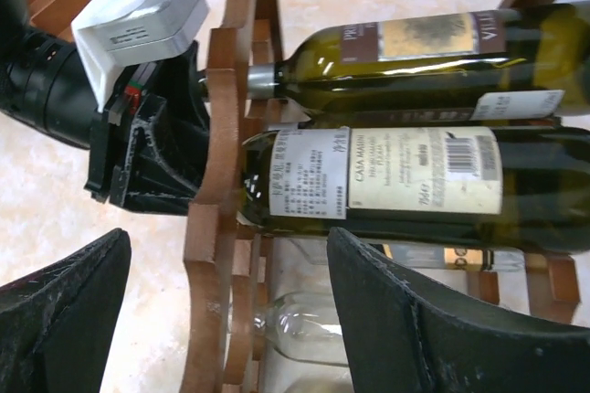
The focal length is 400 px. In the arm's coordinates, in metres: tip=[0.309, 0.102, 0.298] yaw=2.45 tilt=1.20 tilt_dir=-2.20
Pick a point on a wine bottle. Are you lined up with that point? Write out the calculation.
Wine bottle: pixel (427, 188)
Going straight down, the gripper lands at: (274, 288)
Offset right in the image ≈ 0.100 m
Offset up in the image ≈ 0.040 m
Image right, in the arm's axes = (cos(yaw), sin(yaw)) = (cos(2.45), sin(2.45)) = (-0.770, 0.638)
Image up, in the arm's axes = (-sin(yaw), cos(yaw)) = (-0.638, -0.770)
Move = offset right × image right + offset up × image up = 0.100 × (-0.770, 0.638) + 0.040 × (-0.638, -0.770) = (-0.103, 0.033) m
Goal = tip + move = (0.309, 0.102) + (-0.103, 0.033) = (0.206, 0.135) m
Distance to move = √((-0.103)² + 0.033²) = 0.108 m
Lined up (within 0.02 m)? 0.108 ≥ 0.02, so no
